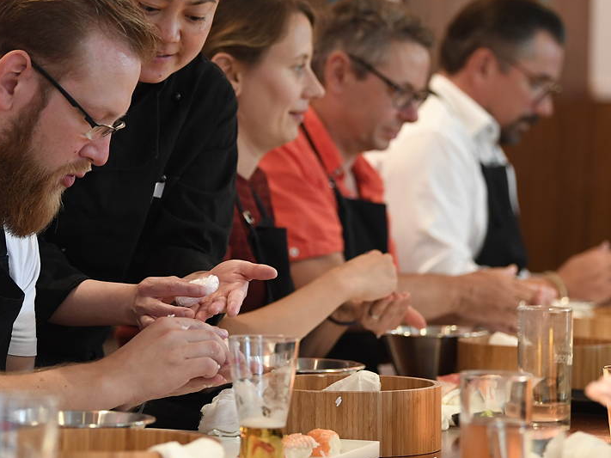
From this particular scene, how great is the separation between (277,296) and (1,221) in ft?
3.96

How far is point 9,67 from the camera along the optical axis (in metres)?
2.24

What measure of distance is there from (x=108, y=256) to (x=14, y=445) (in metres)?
1.58

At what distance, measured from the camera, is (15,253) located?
240 cm

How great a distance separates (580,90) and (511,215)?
105 inches

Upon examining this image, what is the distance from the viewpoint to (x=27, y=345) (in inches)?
97.8

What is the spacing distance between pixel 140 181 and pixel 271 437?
113cm

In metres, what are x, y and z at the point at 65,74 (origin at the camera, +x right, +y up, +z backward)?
(-0.34, 0.22, -2.25)

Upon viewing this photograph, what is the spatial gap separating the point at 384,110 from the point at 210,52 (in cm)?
81

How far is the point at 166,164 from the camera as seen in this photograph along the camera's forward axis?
299cm

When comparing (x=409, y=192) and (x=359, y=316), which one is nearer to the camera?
(x=359, y=316)

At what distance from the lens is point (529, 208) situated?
706 cm

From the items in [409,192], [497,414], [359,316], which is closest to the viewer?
[497,414]

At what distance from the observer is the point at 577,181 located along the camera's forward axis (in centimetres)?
702

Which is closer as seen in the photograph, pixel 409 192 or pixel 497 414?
pixel 497 414

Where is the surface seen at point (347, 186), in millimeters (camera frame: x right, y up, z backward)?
(112, 113, -4219)

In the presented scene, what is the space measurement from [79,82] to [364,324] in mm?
1068

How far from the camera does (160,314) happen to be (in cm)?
256

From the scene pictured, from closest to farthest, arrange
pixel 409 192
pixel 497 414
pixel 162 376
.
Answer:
1. pixel 497 414
2. pixel 162 376
3. pixel 409 192

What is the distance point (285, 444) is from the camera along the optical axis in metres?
2.05

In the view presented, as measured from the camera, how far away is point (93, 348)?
2.85 metres

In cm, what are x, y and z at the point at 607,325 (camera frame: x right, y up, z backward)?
(67, -21, -352)

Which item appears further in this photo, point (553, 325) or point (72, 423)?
point (553, 325)
